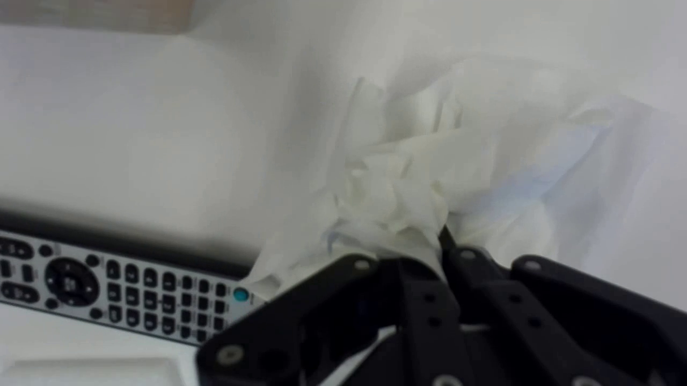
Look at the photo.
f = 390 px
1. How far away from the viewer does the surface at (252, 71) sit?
Roughly 17.5 centimeters from the viewpoint.
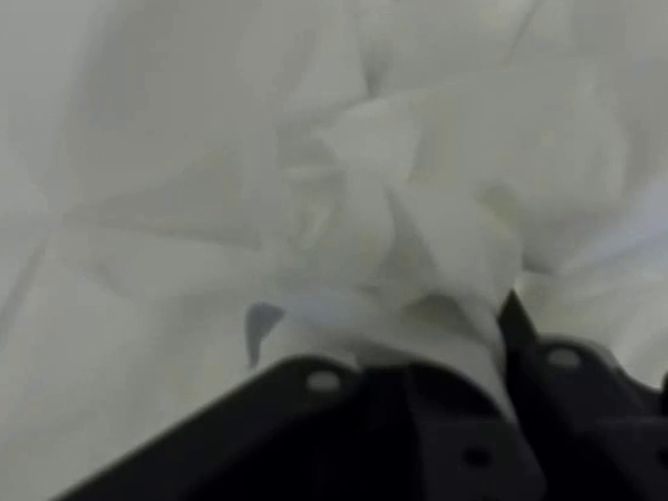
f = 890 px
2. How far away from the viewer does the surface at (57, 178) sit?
Roughly 16.8 centimeters from the viewpoint.
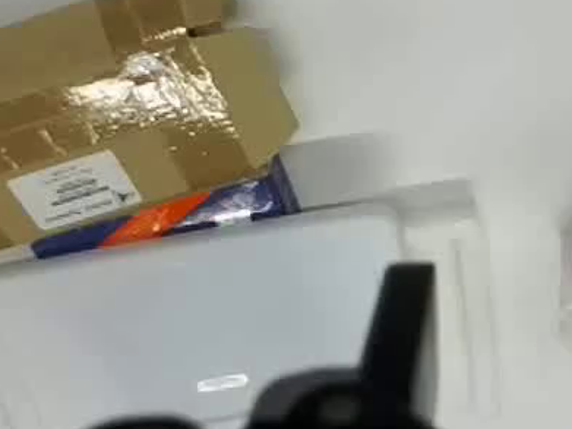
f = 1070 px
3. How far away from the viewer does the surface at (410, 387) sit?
Roughly 12.7 centimeters from the viewpoint.
